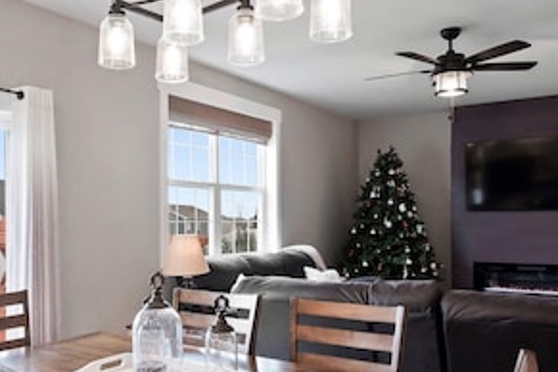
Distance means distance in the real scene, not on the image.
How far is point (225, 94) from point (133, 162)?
1.36 metres

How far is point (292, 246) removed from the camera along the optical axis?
6050mm

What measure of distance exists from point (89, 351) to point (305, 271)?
10.8 ft

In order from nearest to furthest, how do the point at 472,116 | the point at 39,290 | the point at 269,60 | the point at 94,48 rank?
the point at 39,290 → the point at 94,48 → the point at 269,60 → the point at 472,116

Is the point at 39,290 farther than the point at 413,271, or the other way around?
the point at 413,271

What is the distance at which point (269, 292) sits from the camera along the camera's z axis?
309cm

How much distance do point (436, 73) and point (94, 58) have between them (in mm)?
2364

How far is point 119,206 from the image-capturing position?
396cm

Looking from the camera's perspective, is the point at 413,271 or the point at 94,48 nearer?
the point at 94,48

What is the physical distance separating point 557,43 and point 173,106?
299cm

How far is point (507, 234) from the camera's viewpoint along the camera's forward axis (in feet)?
22.1

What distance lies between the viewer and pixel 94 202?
3.75 meters

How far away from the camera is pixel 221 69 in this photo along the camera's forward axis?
5129 mm

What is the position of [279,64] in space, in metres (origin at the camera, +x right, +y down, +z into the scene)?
(-0.02, -1.04, 4.99)

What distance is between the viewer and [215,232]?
5.22 m

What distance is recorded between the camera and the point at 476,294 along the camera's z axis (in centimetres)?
267

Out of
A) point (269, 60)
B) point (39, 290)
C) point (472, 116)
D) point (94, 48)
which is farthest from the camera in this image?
point (472, 116)

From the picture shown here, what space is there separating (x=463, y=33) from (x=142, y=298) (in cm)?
302

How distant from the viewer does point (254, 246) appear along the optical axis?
5803 millimetres

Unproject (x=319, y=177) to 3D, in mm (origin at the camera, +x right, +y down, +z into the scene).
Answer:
(452, -86, 6845)

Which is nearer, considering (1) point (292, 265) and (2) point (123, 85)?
(2) point (123, 85)

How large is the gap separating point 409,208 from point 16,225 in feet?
15.5

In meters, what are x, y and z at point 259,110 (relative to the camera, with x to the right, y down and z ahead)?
(-0.21, -0.73, 5.66)
